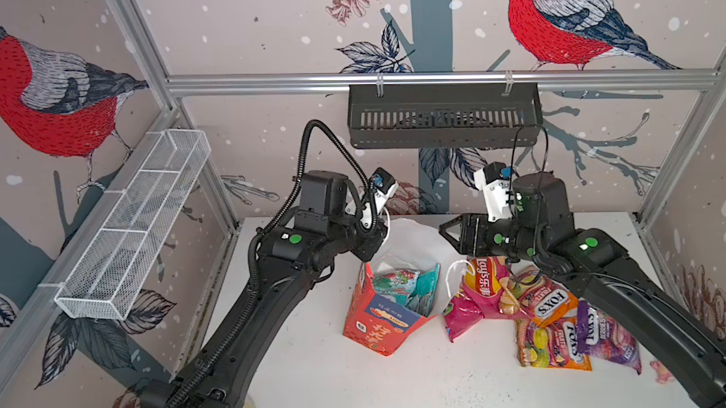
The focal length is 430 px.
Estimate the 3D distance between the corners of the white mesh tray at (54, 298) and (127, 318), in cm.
9.7
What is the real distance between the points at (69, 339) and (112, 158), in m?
0.35
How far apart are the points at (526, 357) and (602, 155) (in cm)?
56.7
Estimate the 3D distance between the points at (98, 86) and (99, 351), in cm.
47.8
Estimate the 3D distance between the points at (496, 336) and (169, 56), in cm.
92.6
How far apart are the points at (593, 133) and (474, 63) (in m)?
0.36
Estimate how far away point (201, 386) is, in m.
0.44
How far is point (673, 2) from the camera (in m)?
0.84
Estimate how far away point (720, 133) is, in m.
1.02
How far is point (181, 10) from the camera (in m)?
0.85
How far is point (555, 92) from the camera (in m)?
1.00
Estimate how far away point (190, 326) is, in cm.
107.7
